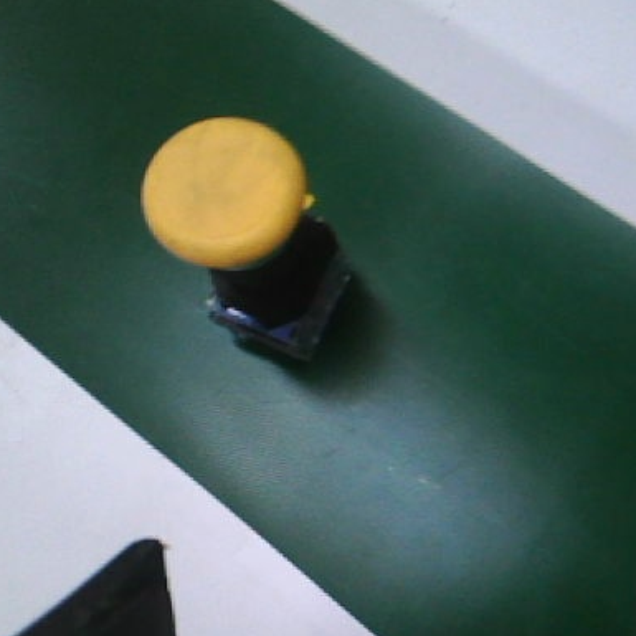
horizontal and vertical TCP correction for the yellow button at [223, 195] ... Left 0.043 meters and up 0.043 meters.
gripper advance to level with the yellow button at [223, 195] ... 0.088 meters.
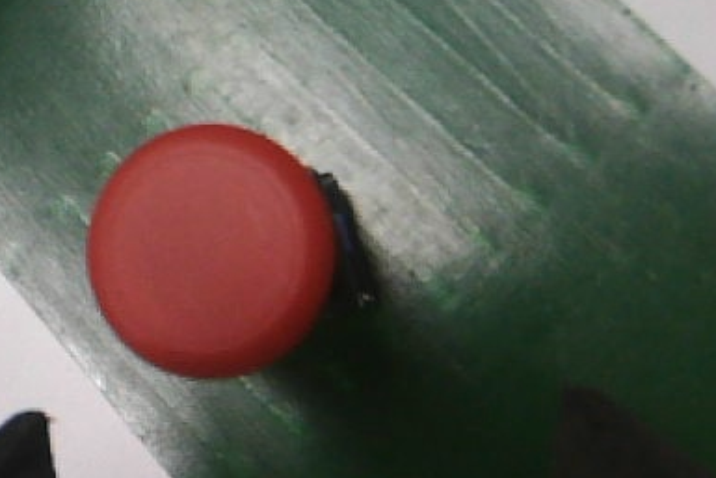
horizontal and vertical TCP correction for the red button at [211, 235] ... Left 0.015 meters and up 0.024 meters.
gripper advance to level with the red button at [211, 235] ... 0.022 meters.
